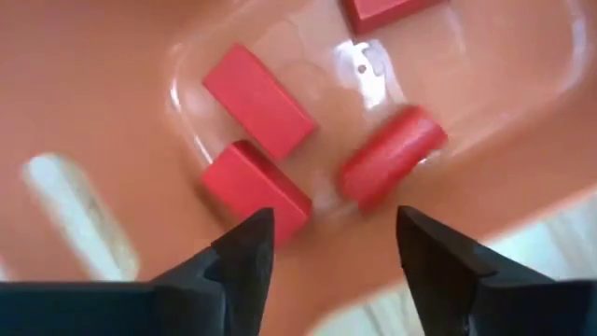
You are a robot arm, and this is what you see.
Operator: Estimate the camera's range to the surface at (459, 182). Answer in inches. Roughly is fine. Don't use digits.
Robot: six inches
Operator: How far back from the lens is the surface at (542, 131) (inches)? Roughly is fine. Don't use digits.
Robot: six inches
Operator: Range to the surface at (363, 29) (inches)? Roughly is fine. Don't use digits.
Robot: six inches
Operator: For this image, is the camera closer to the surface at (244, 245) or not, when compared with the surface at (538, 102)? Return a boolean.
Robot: true
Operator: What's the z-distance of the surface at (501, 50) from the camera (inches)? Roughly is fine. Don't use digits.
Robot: six inches
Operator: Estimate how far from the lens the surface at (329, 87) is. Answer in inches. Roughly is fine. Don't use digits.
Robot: seven inches
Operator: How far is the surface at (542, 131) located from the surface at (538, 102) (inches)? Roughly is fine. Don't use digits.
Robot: one inch
